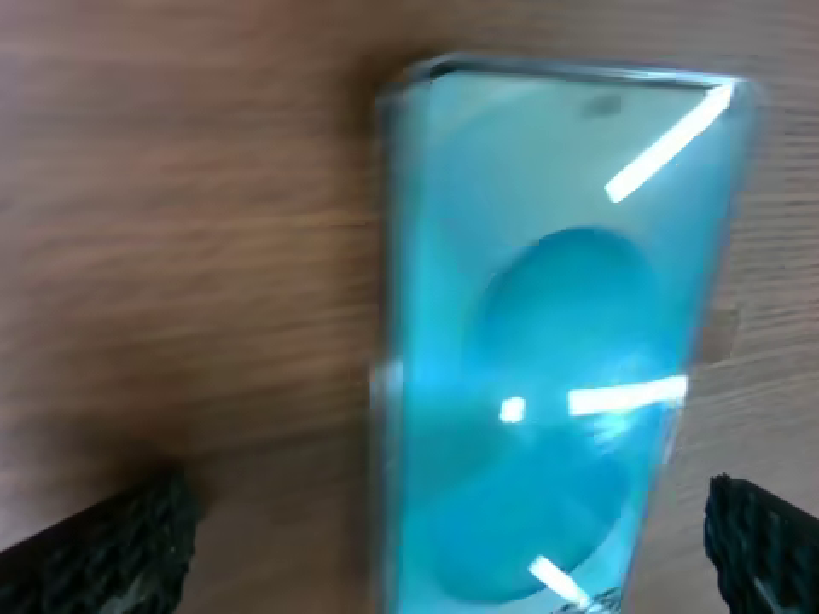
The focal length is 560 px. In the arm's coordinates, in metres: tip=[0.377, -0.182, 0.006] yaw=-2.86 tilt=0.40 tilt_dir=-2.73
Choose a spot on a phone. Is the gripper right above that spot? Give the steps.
Phone: at (551, 343)
Where the gripper would land: (423, 451)
Offset right in the picture ~ 0.026 m
Offset up in the picture ~ 0.019 m
Picture right, in the arm's axes = (cos(yaw), sin(yaw)) = (cos(-2.86), sin(-2.86)) = (-0.961, -0.278)
Picture up, in the arm's axes = (-sin(yaw), cos(yaw)) = (0.278, -0.961)
Move = offset right * picture right + offset up * picture up = 0.026 * (-0.961, -0.278) + 0.019 * (0.278, -0.961) = (-0.020, -0.025) m
New position = tip + move = (0.377, -0.182) + (-0.020, -0.025) = (0.357, -0.207) m
Length of the move = sqrt((-0.020)**2 + (-0.025)**2) = 0.032 m
Lined up (within 0.02 m)? 0.032 >= 0.02, so no
